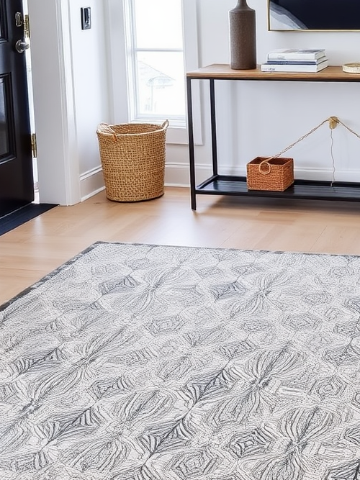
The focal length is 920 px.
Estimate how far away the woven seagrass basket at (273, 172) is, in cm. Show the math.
Opposite edges: (246, 174), (293, 174)
True span: about 25.5 cm
Apparent span = 293 - 246 = 47 px
Distance = focal length * true span / apparent span = 920 * 25.5 / 47 = 499.1 cm
